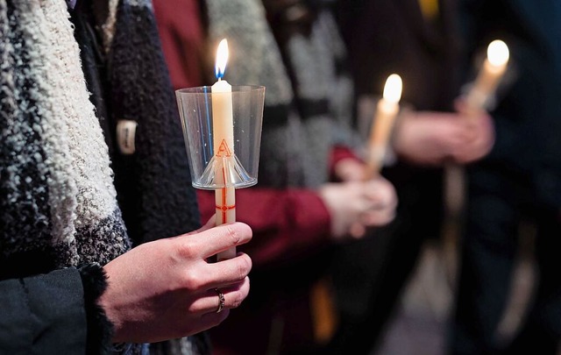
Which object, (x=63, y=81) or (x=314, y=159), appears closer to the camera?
(x=63, y=81)

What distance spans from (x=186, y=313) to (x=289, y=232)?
31 centimetres

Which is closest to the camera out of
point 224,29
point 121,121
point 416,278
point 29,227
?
point 29,227

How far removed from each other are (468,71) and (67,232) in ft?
2.89

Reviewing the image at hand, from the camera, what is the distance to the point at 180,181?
1.38 ft

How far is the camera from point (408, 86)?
0.97 metres

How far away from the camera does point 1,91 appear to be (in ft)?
1.05

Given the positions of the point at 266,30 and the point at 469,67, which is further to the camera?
the point at 469,67

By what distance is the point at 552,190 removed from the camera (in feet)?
3.71

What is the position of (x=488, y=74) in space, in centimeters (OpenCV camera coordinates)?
(28, -14, 86)

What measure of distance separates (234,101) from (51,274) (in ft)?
0.44

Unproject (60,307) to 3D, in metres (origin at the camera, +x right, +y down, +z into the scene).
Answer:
(-0.11, 0.07, 0.33)

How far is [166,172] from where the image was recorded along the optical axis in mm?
415

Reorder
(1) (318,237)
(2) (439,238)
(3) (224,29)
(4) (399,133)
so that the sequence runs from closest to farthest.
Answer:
(3) (224,29) < (1) (318,237) < (4) (399,133) < (2) (439,238)

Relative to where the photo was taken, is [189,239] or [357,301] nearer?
[189,239]

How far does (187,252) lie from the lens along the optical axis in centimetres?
34

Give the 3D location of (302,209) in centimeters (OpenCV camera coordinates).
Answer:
(2, 3, 68)

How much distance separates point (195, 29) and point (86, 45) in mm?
173

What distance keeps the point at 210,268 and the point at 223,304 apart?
0.10ft

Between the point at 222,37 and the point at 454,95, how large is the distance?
1.83 feet

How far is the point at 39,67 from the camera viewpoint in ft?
1.08

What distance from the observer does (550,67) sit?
1.10 metres

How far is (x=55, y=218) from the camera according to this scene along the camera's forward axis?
1.12 ft
